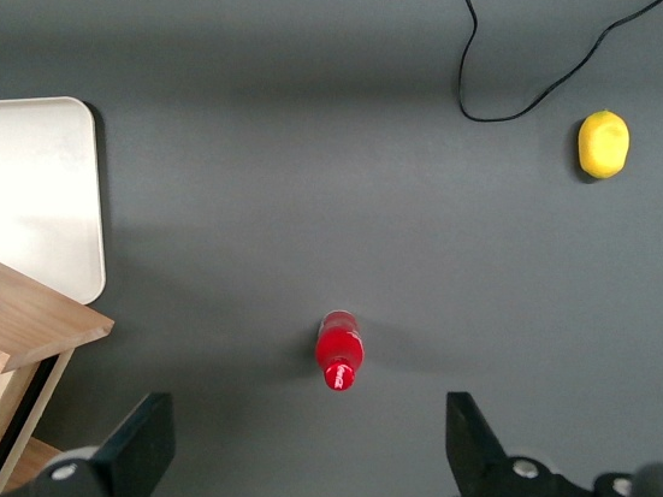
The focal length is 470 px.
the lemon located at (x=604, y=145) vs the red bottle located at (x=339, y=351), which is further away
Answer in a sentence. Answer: The more distant is the lemon.
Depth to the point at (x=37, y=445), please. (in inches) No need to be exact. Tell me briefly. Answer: About 24 inches.
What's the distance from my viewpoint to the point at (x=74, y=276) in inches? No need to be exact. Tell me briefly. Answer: Around 24 inches.
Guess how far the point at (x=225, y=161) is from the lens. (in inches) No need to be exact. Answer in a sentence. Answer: The point at (x=225, y=161) sits about 24 inches away.
